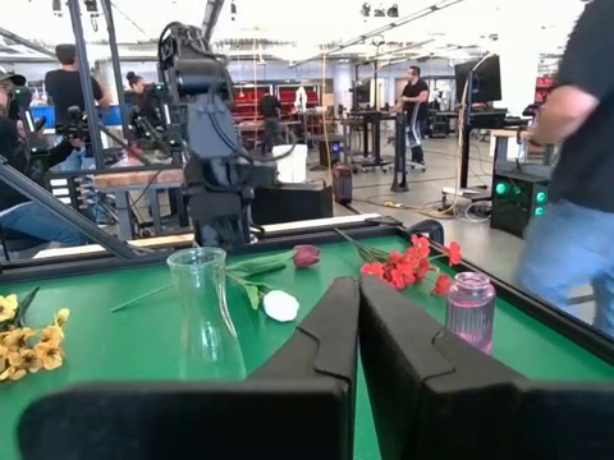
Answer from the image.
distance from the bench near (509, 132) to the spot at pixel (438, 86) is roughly 217.3 cm
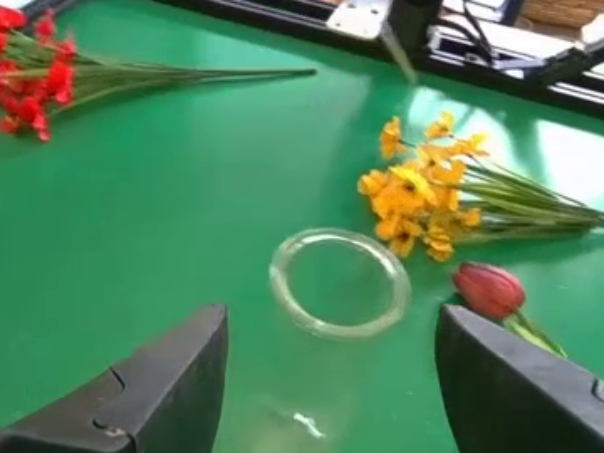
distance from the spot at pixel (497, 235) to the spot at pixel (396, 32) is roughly 27.1 cm
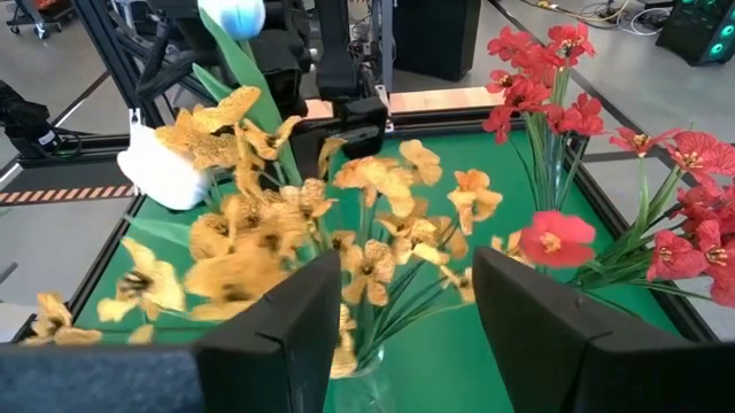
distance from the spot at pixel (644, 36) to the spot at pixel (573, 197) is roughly 352.2 cm
